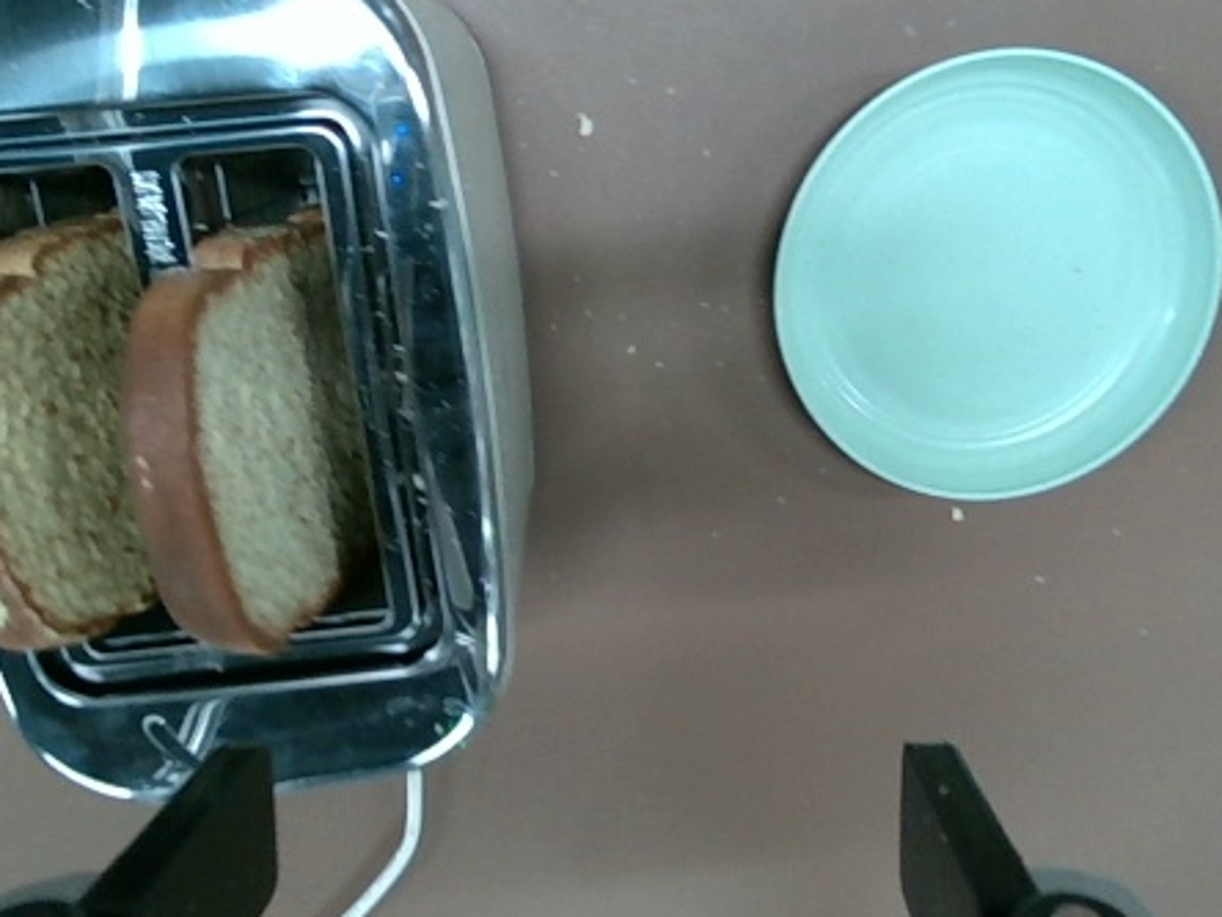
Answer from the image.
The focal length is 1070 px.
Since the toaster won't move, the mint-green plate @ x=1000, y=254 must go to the left in the image to meet it.
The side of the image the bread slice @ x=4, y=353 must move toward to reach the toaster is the right.
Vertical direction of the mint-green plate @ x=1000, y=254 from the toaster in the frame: down
